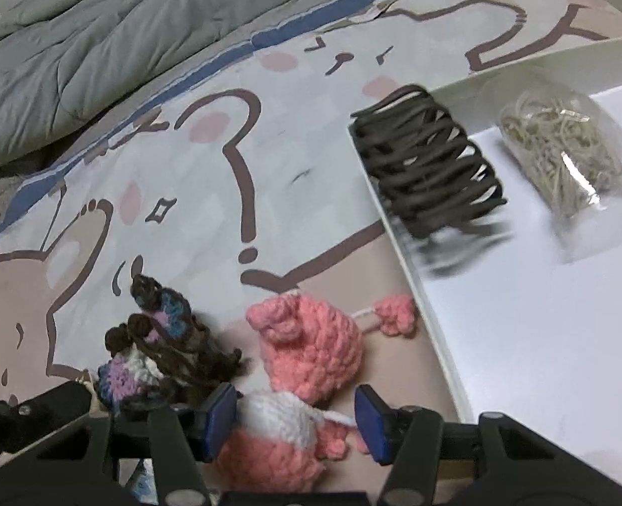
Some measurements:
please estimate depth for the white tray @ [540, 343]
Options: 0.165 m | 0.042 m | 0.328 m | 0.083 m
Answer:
0.165 m
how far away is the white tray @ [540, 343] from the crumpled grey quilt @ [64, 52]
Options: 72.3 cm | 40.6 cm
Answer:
72.3 cm
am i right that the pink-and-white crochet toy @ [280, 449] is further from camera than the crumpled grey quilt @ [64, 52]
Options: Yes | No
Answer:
No
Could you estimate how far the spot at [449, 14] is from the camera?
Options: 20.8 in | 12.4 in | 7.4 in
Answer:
12.4 in
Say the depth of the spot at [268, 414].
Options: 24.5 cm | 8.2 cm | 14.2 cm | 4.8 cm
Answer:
14.2 cm
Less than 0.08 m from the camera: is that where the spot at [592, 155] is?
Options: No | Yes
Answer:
No
